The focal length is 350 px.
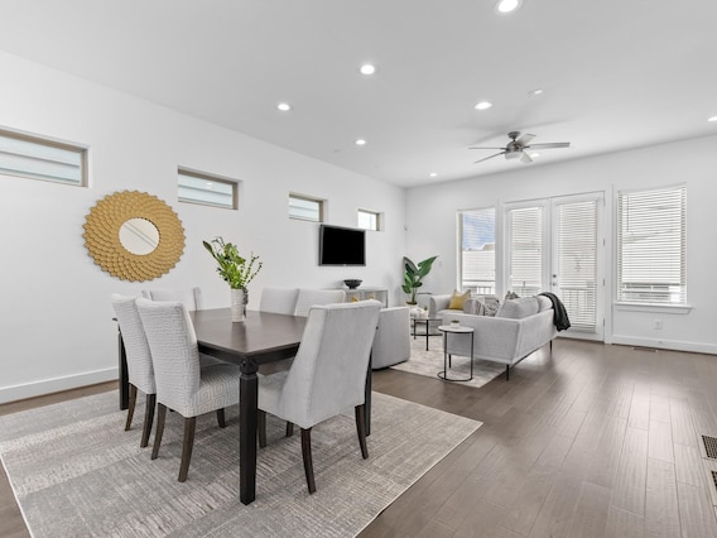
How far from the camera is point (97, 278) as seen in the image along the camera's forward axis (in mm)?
3539

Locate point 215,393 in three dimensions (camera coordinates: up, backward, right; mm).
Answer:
(-706, -2003, -813)

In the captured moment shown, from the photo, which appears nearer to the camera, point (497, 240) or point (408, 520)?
point (408, 520)

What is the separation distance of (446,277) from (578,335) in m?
2.56

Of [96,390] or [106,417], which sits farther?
[96,390]

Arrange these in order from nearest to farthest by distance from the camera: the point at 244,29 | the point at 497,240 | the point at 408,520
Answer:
the point at 408,520
the point at 244,29
the point at 497,240

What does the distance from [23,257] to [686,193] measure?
26.1 feet

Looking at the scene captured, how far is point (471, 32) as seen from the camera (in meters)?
2.73

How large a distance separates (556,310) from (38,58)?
643 centimetres

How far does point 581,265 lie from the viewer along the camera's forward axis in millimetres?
5946

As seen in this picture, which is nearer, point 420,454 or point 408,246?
point 420,454

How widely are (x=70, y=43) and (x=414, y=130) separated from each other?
11.9 feet

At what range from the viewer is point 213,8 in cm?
248

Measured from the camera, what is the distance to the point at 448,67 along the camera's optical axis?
3.22m

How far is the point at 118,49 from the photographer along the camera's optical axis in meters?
2.97

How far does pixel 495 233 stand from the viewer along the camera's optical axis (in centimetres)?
684

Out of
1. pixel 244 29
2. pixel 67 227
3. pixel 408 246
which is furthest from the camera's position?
pixel 408 246

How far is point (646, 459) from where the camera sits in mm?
2220

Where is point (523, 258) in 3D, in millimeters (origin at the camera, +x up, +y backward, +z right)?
(197, -6525, 3019)

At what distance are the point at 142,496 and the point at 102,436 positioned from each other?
0.93 m

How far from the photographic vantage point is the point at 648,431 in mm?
2607

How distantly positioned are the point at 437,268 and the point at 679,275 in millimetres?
3841

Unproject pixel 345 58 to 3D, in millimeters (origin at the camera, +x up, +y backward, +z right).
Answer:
(1824, -3073, -115)
